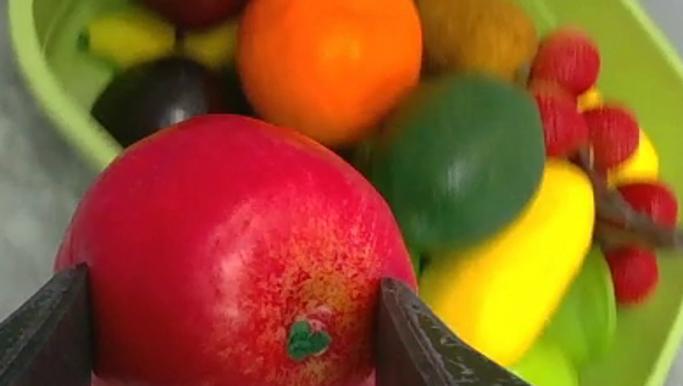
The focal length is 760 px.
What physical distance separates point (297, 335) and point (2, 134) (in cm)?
25.0

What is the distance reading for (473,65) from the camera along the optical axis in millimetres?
350

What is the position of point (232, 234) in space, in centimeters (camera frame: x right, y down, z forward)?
(-1.9, 0.7, 13.1)

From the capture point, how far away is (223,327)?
128 mm

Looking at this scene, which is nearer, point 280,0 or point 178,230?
point 178,230

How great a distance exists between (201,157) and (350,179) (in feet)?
0.099

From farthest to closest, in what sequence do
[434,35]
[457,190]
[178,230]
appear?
[434,35], [457,190], [178,230]

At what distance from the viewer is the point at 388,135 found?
305 mm

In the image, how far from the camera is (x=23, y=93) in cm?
33.8

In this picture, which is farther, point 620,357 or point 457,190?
point 620,357

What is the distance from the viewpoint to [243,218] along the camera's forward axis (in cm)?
13.3

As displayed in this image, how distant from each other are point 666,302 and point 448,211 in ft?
0.615

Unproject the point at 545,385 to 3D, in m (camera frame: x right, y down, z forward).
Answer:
(0.092, 0.088, 0.354)

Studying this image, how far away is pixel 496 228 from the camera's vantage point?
0.999 feet

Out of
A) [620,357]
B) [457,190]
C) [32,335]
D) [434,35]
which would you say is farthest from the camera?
[620,357]

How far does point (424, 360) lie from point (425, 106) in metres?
0.210

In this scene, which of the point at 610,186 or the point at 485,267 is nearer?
the point at 485,267

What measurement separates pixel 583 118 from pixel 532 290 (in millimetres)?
102

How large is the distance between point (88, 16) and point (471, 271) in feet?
0.672

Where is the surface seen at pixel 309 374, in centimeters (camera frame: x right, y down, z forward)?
(-0.6, 3.2, 13.5)

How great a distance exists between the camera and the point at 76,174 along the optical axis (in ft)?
1.124

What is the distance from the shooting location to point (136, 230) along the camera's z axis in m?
0.133

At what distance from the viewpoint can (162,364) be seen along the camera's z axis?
0.128 m
